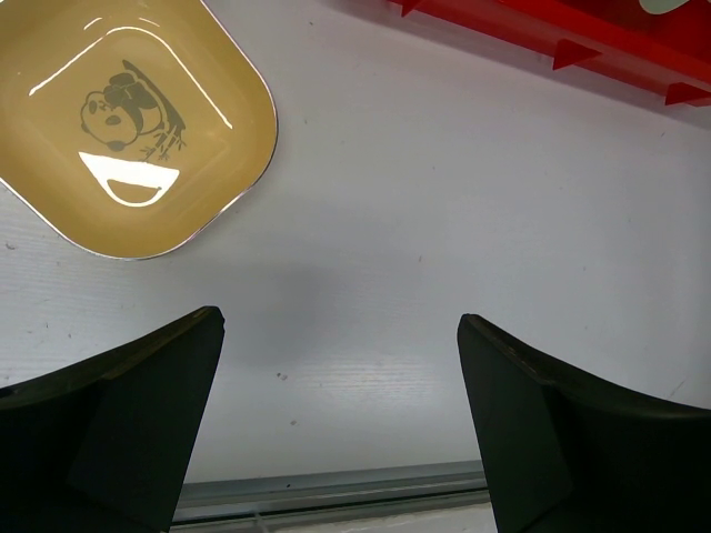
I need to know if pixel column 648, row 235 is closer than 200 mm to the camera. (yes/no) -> No
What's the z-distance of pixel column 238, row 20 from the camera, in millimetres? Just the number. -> 276
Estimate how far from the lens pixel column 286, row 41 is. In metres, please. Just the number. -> 0.288
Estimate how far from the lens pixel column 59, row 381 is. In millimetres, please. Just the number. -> 83
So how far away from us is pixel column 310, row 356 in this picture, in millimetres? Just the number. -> 331
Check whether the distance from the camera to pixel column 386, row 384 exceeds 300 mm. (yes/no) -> Yes
